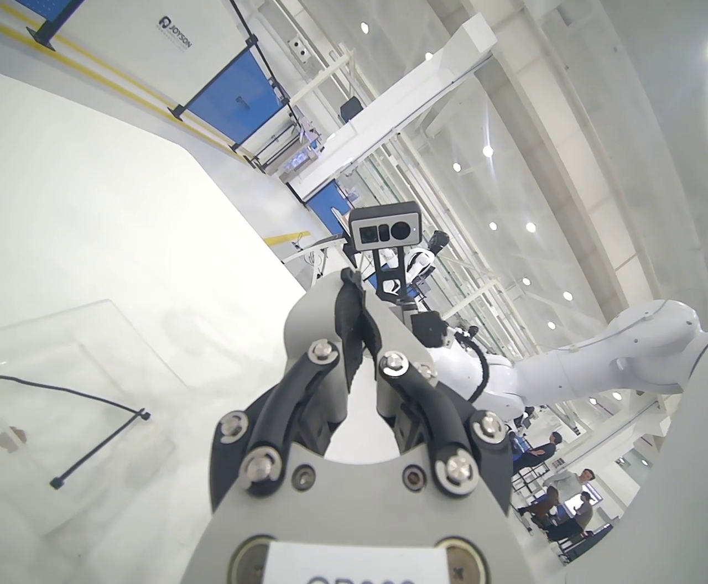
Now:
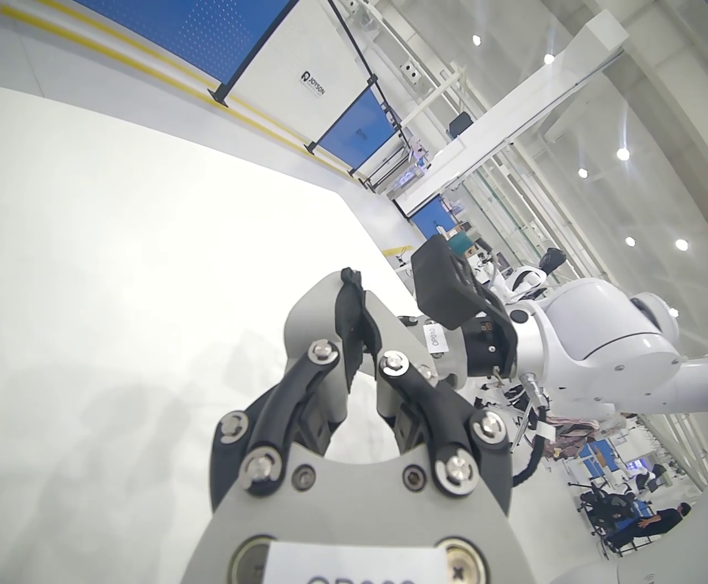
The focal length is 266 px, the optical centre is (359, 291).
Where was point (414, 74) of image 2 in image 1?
[302, 52]
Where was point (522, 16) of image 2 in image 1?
[408, 5]
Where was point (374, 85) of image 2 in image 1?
[254, 47]
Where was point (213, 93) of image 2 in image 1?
[34, 32]
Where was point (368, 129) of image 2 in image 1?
[250, 98]
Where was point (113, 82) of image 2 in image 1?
out of view
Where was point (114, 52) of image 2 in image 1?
out of view
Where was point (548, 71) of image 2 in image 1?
[428, 67]
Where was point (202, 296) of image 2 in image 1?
out of view
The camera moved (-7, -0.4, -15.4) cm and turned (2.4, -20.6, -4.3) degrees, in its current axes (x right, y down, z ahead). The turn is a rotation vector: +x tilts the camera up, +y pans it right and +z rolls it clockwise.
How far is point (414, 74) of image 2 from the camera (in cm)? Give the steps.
In image 1: (302, 52)
Lens distortion: too large to triangulate
Depth ≈ 455.3 cm
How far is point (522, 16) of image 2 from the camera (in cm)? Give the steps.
In image 1: (408, 5)
Lens distortion: too large to triangulate
Depth ≈ 347.2 cm
